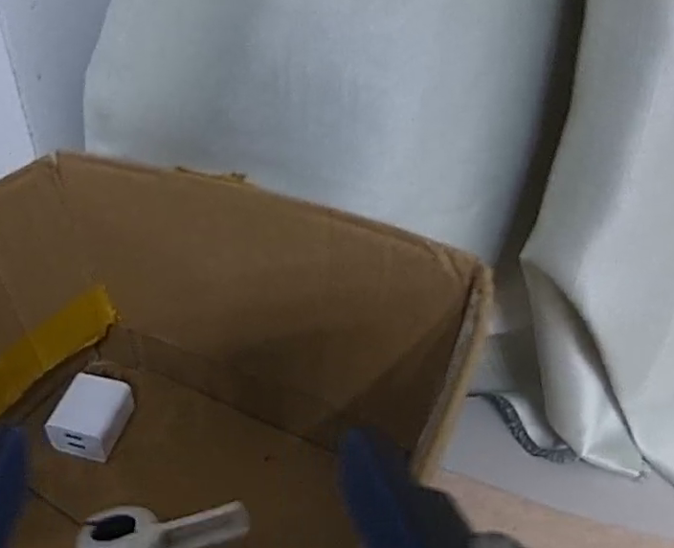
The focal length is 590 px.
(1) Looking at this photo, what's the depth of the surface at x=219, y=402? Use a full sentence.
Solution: The distance from the camera to the surface at x=219, y=402 is 34.9 centimeters.
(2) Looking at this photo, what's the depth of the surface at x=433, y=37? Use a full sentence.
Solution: The distance from the camera to the surface at x=433, y=37 is 19.3 centimeters.
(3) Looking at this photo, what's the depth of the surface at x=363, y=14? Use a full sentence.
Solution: The distance from the camera to the surface at x=363, y=14 is 18.9 centimeters.
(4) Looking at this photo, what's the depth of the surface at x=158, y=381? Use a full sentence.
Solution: The distance from the camera to the surface at x=158, y=381 is 35.6 centimeters.
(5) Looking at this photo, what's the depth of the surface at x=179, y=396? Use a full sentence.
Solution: The distance from the camera to the surface at x=179, y=396 is 35.0 centimeters.
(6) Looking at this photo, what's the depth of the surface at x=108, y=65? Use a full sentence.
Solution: The distance from the camera to the surface at x=108, y=65 is 25.3 centimeters.
